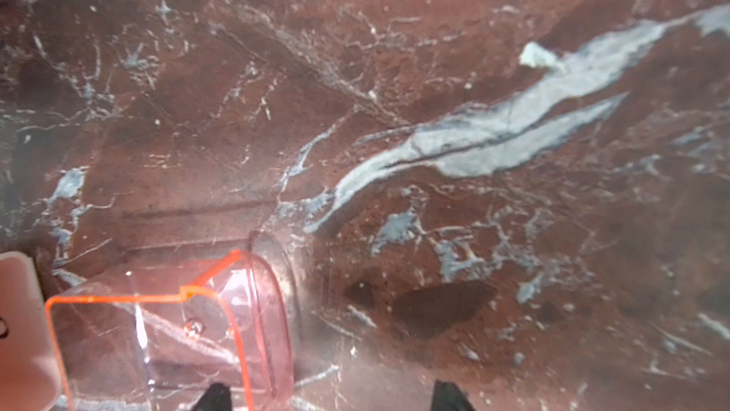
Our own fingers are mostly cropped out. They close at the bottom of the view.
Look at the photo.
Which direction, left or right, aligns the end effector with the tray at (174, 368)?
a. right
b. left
b
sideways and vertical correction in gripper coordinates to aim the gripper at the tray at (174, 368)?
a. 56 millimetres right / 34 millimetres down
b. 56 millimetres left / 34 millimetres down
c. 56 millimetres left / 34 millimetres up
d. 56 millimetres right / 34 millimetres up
b
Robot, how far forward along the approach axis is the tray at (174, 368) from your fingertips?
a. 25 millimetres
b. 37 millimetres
b
